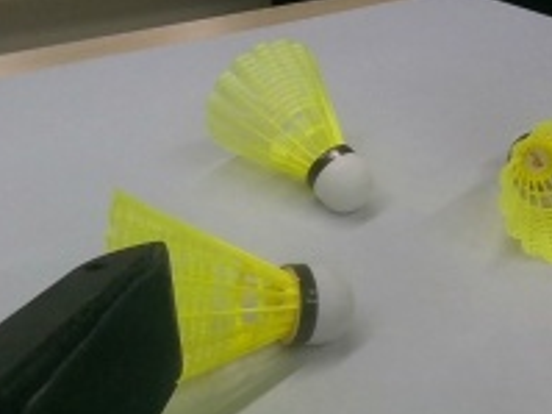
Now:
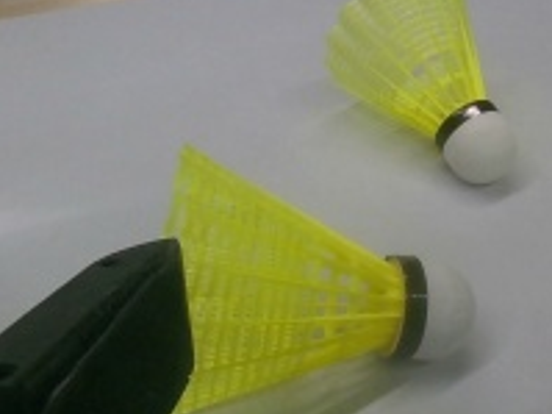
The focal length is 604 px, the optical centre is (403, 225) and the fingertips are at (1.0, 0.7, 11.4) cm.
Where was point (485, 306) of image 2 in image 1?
[362, 299]
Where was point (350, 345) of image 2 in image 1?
[260, 334]
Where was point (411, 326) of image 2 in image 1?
[306, 316]
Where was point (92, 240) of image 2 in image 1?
[11, 290]
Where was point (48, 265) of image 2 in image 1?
out of view
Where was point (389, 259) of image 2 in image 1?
[284, 268]
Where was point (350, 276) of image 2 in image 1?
[255, 280]
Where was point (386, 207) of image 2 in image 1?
[272, 237]
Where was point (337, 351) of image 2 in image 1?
[250, 340]
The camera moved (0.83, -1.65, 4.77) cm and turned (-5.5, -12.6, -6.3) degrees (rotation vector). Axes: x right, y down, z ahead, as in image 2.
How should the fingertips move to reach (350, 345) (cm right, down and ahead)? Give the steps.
In image 1: (260, 334)
Lens distortion: small
Corrected for the turn = (260, 334) rotated by (5.5, 12.6, 6.3) degrees = (389, 264)
Disparity in y = 264 − 345 = -81 px
Pixels from centre = 264 − 225 = 39 px
Depth = (focal length × move down − pixels from centre × move ahead) ÷ disparity = (604 × (-1.65) − 39 × 4.77) ÷ (-81) = (-996.6 − 186.03) ÷ (-81) = -1182.63 ÷ (-81) = 14.6 cm
Right of the camera = (x − centre x) × depth ÷ focal length = (350 − 403) × 14.6 ÷ 604 = -1.3 cm
Down from the camera = (y − centre y) × depth ÷ focal length = (345 − 225) × 14.6 ÷ 604 = 2.9 cm
Offset = (right, down, depth) − fingertips = (-1.3, 2.9, 14.6) − (1.0, 0.7, 11.4) = (-2.3, 2.2, 3.2) cm
Would the fingertips close on that exact spot? no
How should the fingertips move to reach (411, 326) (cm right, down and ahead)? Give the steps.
In image 1: (306, 316)
Lens distortion: small
Corrected for the turn = (306, 316) rotated by (5.5, 12.6, 6.3) degrees = (434, 253)
Disparity in y = 253 − 326 = -73 px
Pixels from centre = 253 − 225 = 28 px
Depth = (focal length × move down − pixels from centre × move ahead) ÷ disparity = (604 × (-1.65) − 28 × 4.77) ÷ (-73) = (-996.6 − 133.56) ÷ (-73) = -1130.16 ÷ (-73) = 15.5 cm
Right of the camera = (x − centre x) × depth ÷ focal length = (411 − 403) × 15.5 ÷ 604 = 0.2 cm
Down from the camera = (y − centre y) × depth ÷ focal length = (326 − 225) × 15.5 ÷ 604 = 2.6 cm
Offset = (right, down, depth) − fingertips = (0.2, 2.6, 15.5) − (1.0, 0.7, 11.4) = (-0.8, 1.9, 4.1) cm
Would the fingertips close on that exact spot? no
